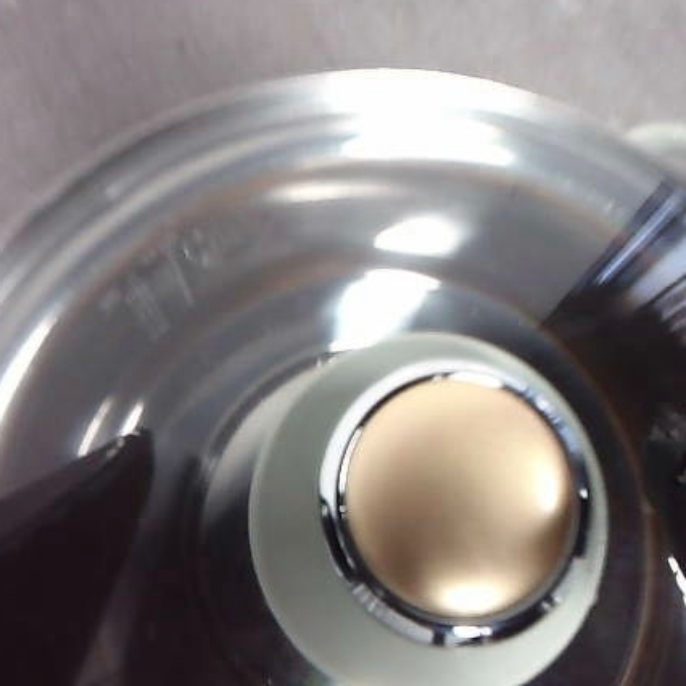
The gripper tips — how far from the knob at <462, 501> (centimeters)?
Around 2.6 centimeters.
